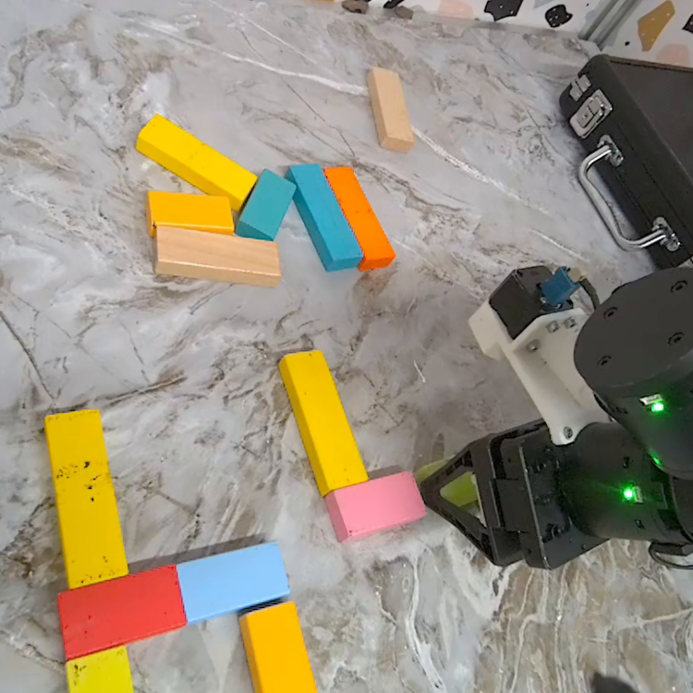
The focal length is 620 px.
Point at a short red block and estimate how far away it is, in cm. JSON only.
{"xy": [116, 611], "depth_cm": 31.1}
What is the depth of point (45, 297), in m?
0.391
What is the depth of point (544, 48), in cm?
77.0
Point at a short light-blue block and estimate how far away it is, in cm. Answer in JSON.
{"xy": [234, 580], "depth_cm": 33.6}
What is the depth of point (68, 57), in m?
0.492
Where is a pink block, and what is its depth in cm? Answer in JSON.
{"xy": [370, 507], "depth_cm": 38.4}
